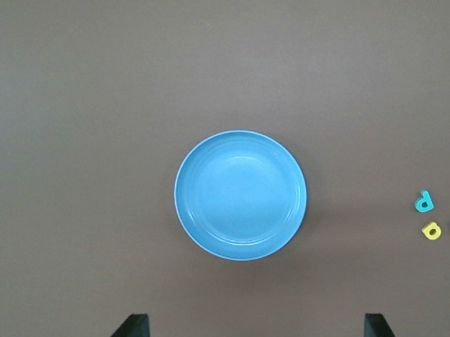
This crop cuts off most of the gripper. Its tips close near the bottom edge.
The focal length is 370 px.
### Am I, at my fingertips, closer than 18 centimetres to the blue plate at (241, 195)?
No

